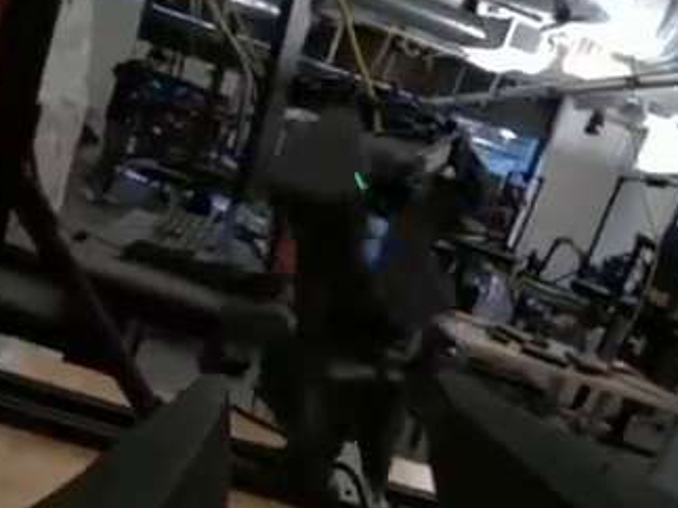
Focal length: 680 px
In terms of distance to the camera, between the surface at (506, 162) and the surface at (57, 372) the larger belongs to the surface at (506, 162).
In terms of distance to the camera, between the surface at (498, 305) and the surface at (569, 187) the larger belongs to the surface at (569, 187).
In terms of distance to the camera, between the surface at (152, 401) and the surface at (599, 158) the larger belongs to the surface at (599, 158).
The distance from the surface at (152, 401) to the surface at (498, 305) is three hundred seventy-two centimetres.
The surface at (551, 93) lies at roughly five hundred thirty centimetres from the camera.
